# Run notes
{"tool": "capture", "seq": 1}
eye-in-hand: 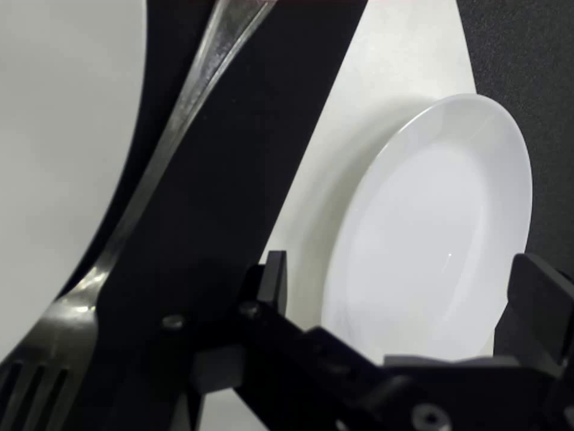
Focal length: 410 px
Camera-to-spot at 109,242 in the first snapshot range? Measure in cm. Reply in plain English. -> The spot at 109,242 in the first snapshot sits about 13.4 cm away.
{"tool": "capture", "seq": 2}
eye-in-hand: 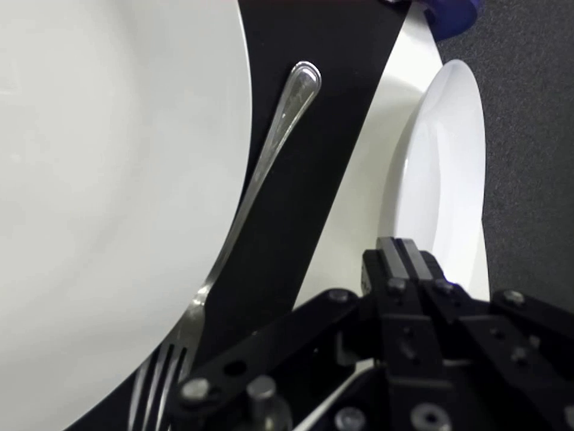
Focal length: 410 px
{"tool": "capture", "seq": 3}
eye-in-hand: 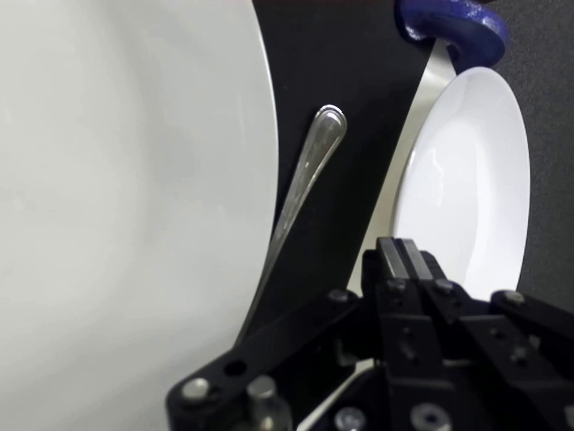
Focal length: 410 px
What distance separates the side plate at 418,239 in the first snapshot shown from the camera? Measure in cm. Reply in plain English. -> It's roughly 24.1 cm from the lens.
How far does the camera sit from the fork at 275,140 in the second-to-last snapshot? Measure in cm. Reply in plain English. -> Maybe 20.3 cm.
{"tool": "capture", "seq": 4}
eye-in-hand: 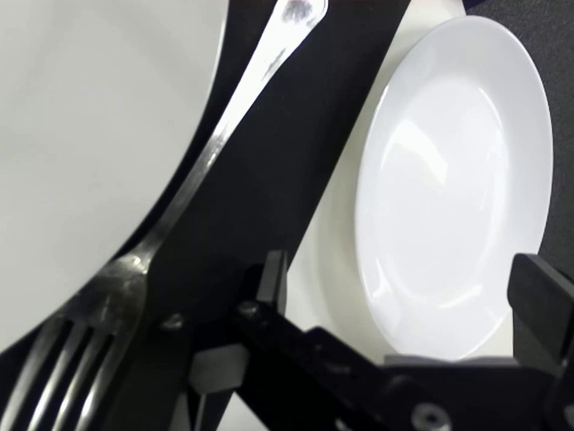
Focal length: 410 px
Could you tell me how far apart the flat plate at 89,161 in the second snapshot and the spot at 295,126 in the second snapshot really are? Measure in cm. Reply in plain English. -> I'd say 9.8 cm.
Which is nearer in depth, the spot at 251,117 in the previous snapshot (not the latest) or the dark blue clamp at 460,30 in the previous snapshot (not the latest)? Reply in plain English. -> That would be the spot at 251,117 in the previous snapshot (not the latest).
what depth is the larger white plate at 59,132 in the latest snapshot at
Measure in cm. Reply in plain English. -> 11.1 cm or so.
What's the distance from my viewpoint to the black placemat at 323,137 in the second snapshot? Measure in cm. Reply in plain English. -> I'd estimate 22.3 cm.
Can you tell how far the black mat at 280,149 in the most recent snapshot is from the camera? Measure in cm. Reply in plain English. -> Roughly 16.7 cm from the viewpoint.
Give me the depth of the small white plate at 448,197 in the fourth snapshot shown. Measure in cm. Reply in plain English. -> About 24.1 cm from the camera.
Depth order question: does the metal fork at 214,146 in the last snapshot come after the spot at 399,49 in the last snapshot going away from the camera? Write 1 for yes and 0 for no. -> 0
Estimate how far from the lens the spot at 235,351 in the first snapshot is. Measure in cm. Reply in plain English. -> About 10.8 cm.
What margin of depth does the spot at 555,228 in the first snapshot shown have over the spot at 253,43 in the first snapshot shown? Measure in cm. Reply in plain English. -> The gap is 210.3 cm.
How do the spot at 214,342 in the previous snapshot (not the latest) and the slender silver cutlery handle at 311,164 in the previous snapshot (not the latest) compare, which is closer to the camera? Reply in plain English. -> Closer: the spot at 214,342 in the previous snapshot (not the latest)
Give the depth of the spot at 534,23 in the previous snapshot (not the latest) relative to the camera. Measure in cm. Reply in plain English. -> It's about 180.4 cm away.
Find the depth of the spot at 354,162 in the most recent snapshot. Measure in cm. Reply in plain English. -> The depth is 19.2 cm.
